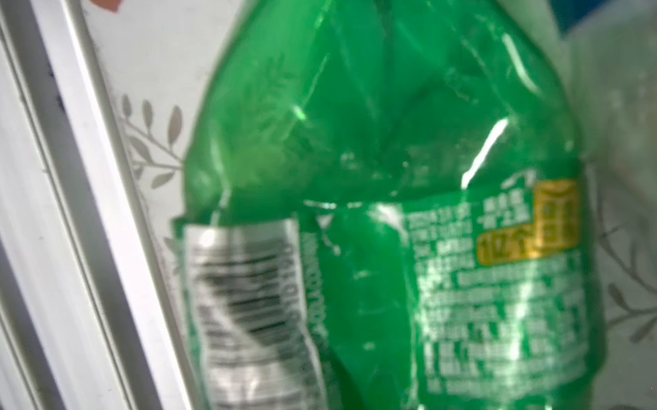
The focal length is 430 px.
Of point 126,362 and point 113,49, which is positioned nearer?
point 113,49

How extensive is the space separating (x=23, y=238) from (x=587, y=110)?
139 millimetres

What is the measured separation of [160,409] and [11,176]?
2.65 inches

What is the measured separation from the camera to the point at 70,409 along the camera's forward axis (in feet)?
0.46

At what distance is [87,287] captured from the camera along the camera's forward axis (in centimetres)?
12.7

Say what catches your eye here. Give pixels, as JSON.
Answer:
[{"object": "green bottle", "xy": [394, 240]}]

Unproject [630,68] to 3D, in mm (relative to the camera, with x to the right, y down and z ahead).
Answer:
(59, -25, 74)

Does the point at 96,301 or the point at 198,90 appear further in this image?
the point at 96,301

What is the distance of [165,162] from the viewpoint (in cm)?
11.1

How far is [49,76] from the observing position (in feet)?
0.38

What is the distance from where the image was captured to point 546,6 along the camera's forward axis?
0.252 ft

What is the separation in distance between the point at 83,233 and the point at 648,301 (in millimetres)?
136

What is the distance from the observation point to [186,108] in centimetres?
10.6

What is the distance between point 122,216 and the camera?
4.66 inches

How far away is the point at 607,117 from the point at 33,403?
0.17 metres

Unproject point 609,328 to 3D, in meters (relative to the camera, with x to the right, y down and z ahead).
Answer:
(0.063, 0.026, 0.086)

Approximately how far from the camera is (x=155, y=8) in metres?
0.10
